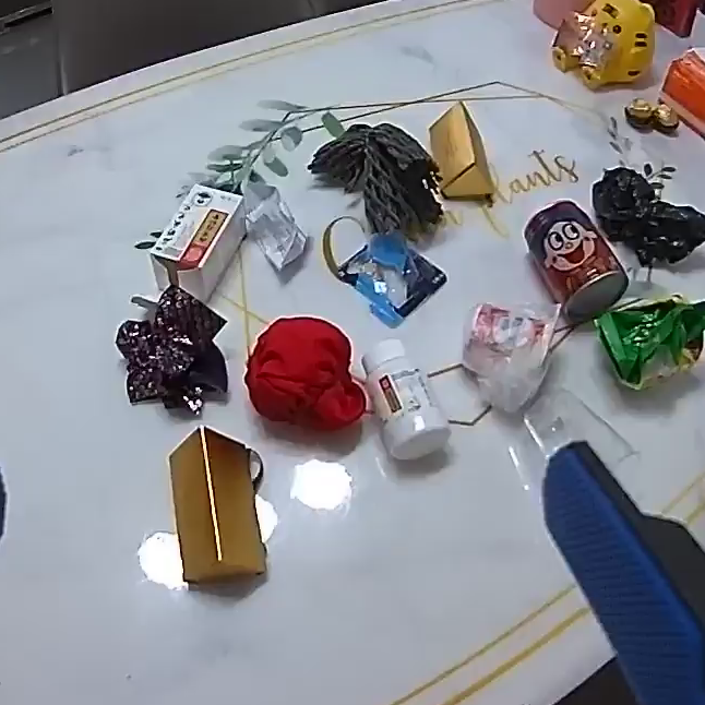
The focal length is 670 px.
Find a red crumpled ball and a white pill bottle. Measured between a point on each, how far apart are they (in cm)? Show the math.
Red crumpled ball: at (305, 374), depth ≈ 44.3 cm
White pill bottle: at (411, 396), depth ≈ 44.1 cm
Difference in the image plane ≈ 7.4 cm
Depth difference = 44.3 − 44.1 = 0.2 cm
Distance = √(difference in the image plane² + depth difference²) = √(7.4² + 0.2²) = 7.4 cm
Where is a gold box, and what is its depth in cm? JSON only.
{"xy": [217, 522], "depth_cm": 39.0}
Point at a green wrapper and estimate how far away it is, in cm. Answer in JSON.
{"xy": [662, 342], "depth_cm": 43.6}
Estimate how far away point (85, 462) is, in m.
0.464
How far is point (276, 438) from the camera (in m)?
0.474
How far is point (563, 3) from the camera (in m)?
0.804
